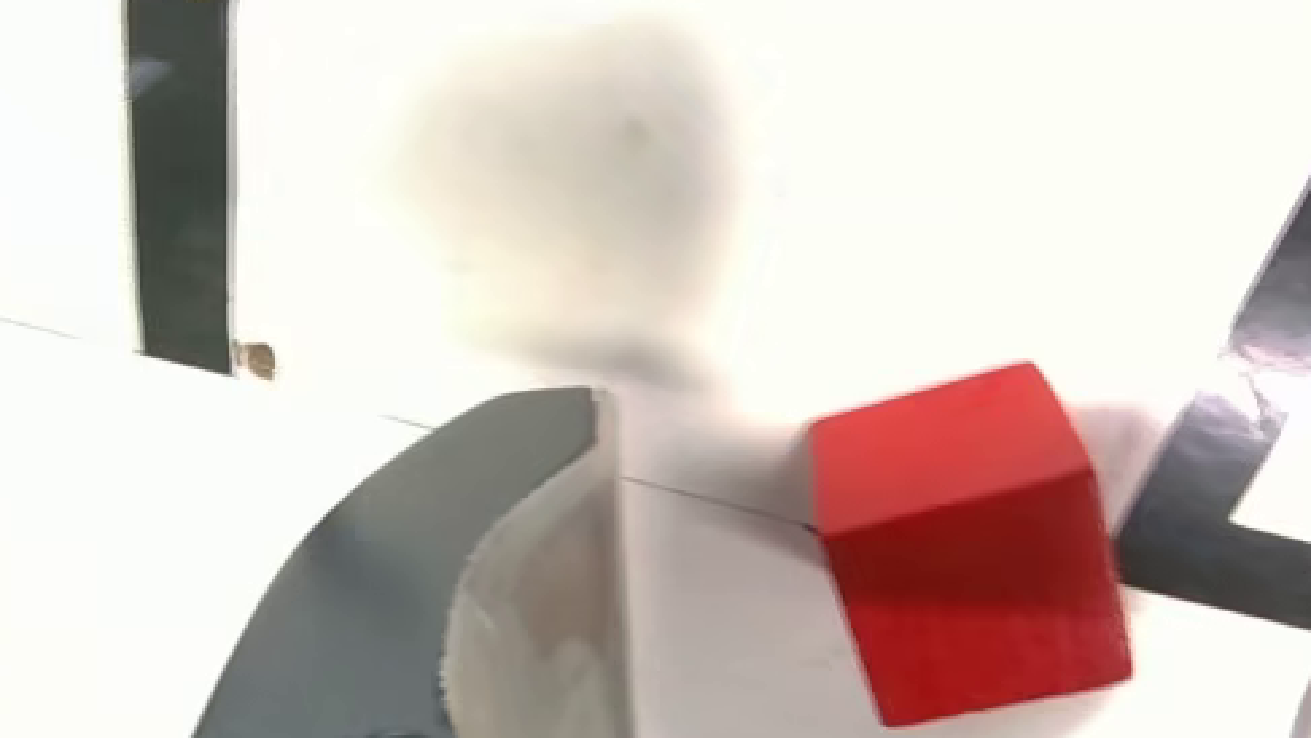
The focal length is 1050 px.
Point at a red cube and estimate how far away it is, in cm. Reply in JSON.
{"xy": [970, 540], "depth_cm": 15.4}
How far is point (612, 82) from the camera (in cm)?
16.7
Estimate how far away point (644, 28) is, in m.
0.162
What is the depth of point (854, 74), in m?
0.161
